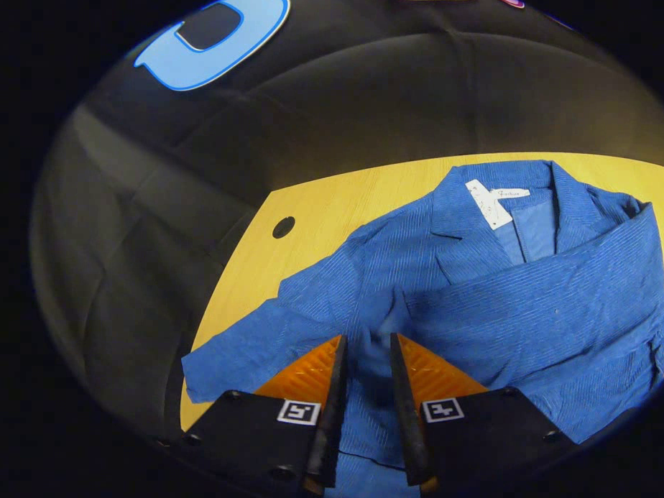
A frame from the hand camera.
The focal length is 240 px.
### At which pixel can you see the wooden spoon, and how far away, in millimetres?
Not in view

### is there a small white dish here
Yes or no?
No

